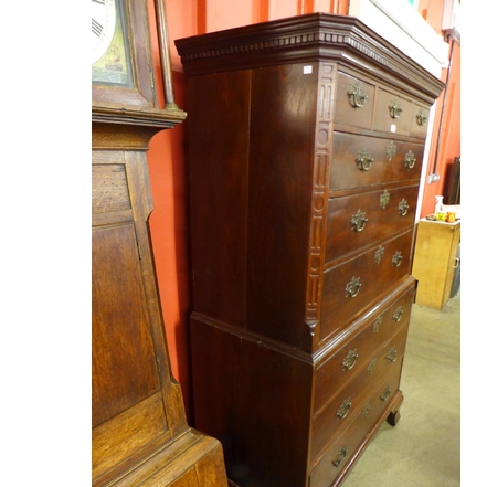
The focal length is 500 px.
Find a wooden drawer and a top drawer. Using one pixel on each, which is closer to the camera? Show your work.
Wooden drawer: pixel (350, 440), depth ≈ 219.6 cm
Top drawer: pixel (355, 102), depth ≈ 158.5 cm
Compare the depths: 158.5 < 219.6
Closer to the camera: top drawer
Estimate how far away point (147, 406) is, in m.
1.462
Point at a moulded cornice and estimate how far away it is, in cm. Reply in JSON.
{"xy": [304, 46], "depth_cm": 146.1}
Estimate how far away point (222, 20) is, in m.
1.877
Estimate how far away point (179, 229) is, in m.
1.981
